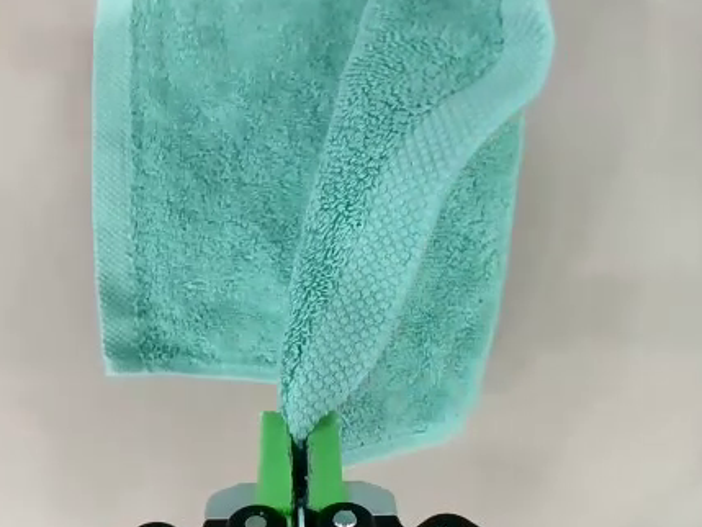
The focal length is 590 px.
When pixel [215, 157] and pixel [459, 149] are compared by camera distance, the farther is pixel [215, 157].
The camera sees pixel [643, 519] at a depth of 0.290 metres.
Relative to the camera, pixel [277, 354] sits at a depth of 0.271 metres.
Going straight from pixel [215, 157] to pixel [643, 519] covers 0.301 metres.
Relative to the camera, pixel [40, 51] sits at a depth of 0.256 metres.
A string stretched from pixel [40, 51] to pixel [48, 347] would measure 0.157 metres.
